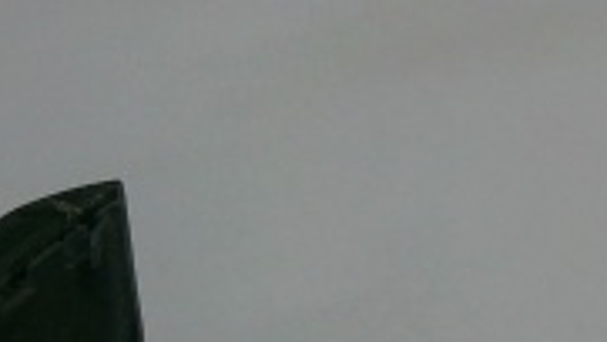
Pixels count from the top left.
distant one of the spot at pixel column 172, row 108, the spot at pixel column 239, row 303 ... The spot at pixel column 172, row 108
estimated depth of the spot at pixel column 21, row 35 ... 37.3 centimeters
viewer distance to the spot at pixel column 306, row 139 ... 28.7 centimeters
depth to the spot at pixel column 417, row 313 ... 21.3 centimeters
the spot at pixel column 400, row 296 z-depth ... 21.9 centimeters
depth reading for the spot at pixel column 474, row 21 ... 35.0 centimeters
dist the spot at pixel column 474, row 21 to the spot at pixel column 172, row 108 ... 14.9 centimeters
